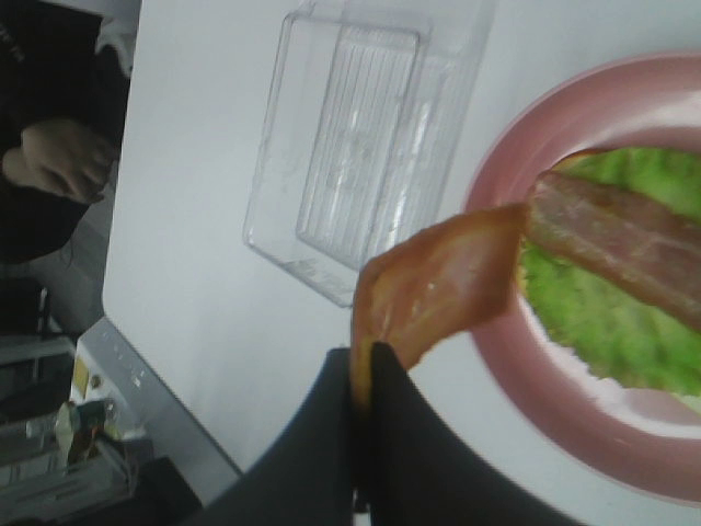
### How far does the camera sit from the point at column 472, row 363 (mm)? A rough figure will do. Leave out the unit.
357

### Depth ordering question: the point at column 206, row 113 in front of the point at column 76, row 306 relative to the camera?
Yep

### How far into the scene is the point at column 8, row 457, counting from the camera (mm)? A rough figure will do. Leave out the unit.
1228

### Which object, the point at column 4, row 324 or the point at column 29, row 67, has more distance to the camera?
point at column 4, row 324

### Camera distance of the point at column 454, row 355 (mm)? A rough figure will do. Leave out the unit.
367

